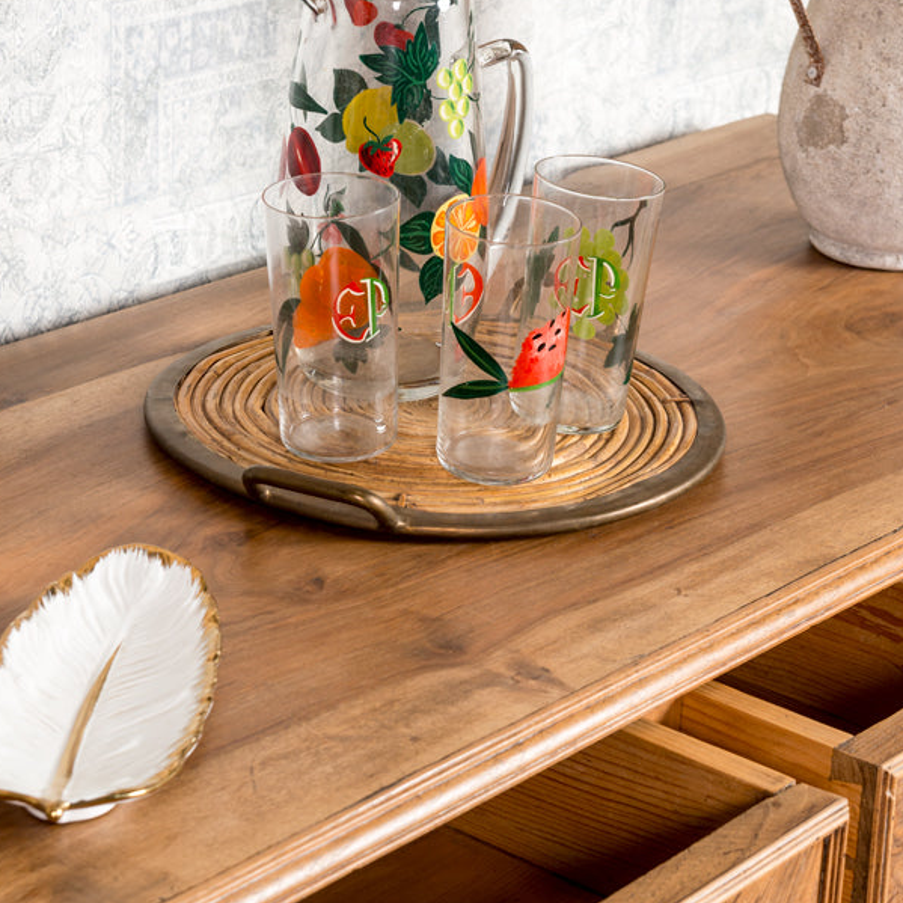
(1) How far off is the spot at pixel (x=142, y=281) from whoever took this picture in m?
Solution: 1.71m
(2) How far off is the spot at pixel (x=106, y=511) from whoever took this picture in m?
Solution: 1.42m
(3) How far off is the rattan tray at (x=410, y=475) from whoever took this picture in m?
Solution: 1.47m
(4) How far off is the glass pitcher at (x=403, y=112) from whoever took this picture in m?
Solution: 1.52m
